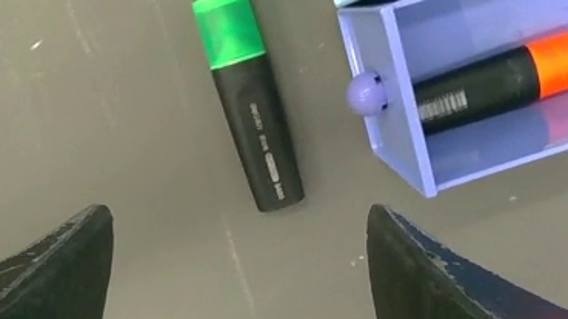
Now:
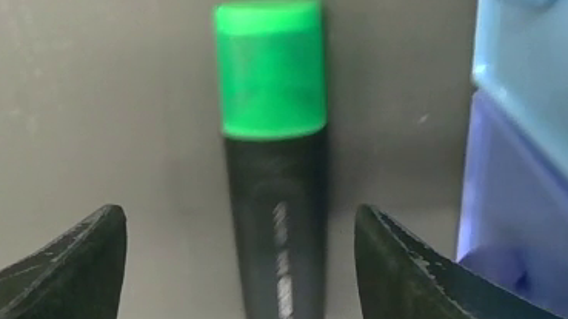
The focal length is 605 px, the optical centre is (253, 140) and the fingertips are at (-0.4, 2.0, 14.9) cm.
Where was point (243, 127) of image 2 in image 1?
[221, 61]
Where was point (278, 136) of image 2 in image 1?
[240, 60]
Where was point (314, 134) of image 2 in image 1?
[260, 56]
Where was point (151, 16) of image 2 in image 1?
[159, 21]
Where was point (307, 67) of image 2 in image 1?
[247, 20]
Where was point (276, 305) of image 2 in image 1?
[268, 174]
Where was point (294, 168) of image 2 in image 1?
[254, 76]
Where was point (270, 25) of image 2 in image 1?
[221, 1]
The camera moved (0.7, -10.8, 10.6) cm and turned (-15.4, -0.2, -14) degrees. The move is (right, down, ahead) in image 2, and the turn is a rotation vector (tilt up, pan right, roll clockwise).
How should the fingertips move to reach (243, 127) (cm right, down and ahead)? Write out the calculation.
Same point in image 1: (221, 61)
Lens distortion: small
Without the rotation = (221, 61) rotated by (15.4, 0.2, 14) degrees = (263, -119)
Shift in y = -119 - 127 = -246 px
Pixels from centre = -119 - 140 = -259 px
Depth = (focal length * move down - pixels from centre * move ahead) / shift = (605 * (-10.8) - (-259) * 10.6) / (-246) = (-6534 - (-2745.4)) / (-246) = -3788.6 / (-246) = 15.4 cm
Right of the camera = (x - centre x) * depth / focal length = (243 - 253) * 15.4 / 605 = -0.3 cm
Down from the camera = (y - centre y) * depth / focal length = (127 - 140) * 15.4 / 605 = -0.3 cm
From the fingertips = (right, down, depth) - fingertips = (-0.3, -0.3, 15.4) - (-0.4, 2.0, 14.9) = (0.1, -2.3, 0.5) cm
If I closed now, would that point be between the fingertips? no
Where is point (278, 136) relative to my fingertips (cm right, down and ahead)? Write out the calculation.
Same point in image 1: (240, 60)
Lens distortion: small
Without the rotation = (240, 60) rotated by (15.4, 0.2, 14) degrees = (283, -115)
Shift in y = -115 - 136 = -251 px
Pixels from centre = -115 - 140 = -255 px
Depth = (focal length * move down - pixels from centre * move ahead) / shift = (605 * (-10.8) - (-255) * 10.6) / (-251) = (-6534 - (-2703)) / (-251) = -3831 / (-251) = 15.3 cm
Right of the camera = (x - centre x) * depth / focal length = (278 - 253) * 15.3 / 605 = 0.6 cm
Down from the camera = (y - centre y) * depth / focal length = (136 - 140) * 15.3 / 605 = -0.1 cm
From the fingertips = (right, down, depth) - fingertips = (0.6, -0.1, 15.3) - (-0.4, 2.0, 14.9) = (1.0, -2.1, 0.4) cm
If I closed now, would that point be between the fingertips? no
